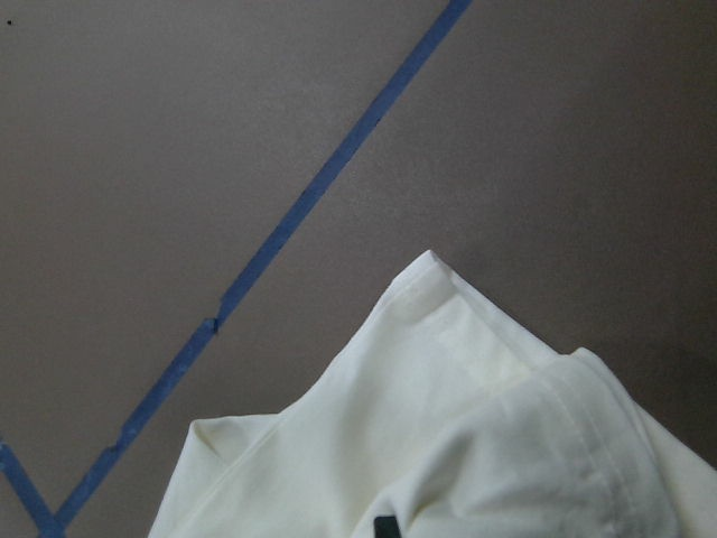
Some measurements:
is the camera less than 11 centimetres away from the spot at (x=500, y=319)
Return a boolean.
Answer:
false
Which of these two is further from the camera: the spot at (x=318, y=457), the spot at (x=342, y=27)?
Answer:
the spot at (x=342, y=27)
At what distance from the camera does the spot at (x=662, y=226) appear (cm)? No need to be exact.
Answer:
approx. 20 centimetres
I'd like to know the distance between the spot at (x=457, y=274) and the spot at (x=500, y=319). Give it in cm. No need to be exact.
Answer:
approx. 3 centimetres
For this image, determine the depth of the spot at (x=192, y=228). Give it in cm. No need to be exact.
Answer:
approx. 28 centimetres
